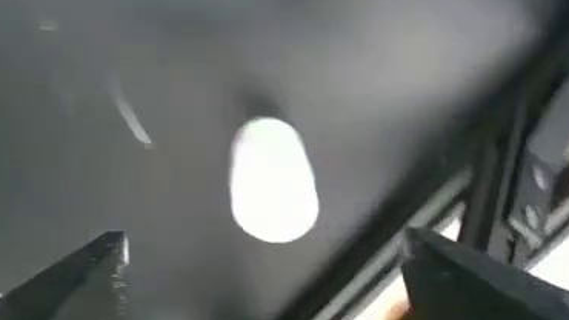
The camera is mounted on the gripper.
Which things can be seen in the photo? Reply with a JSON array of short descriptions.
["rounded object", "dark surface", "two gripper fingers", "dark bars at the right edge"]
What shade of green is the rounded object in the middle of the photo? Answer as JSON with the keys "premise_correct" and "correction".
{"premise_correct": false, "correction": "The rounded object is white, not green."}
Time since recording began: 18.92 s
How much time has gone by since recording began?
18.92 seconds have gone by since recording began.
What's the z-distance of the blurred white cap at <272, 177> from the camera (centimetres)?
21.0 cm
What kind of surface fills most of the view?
A smooth, dark grey surface
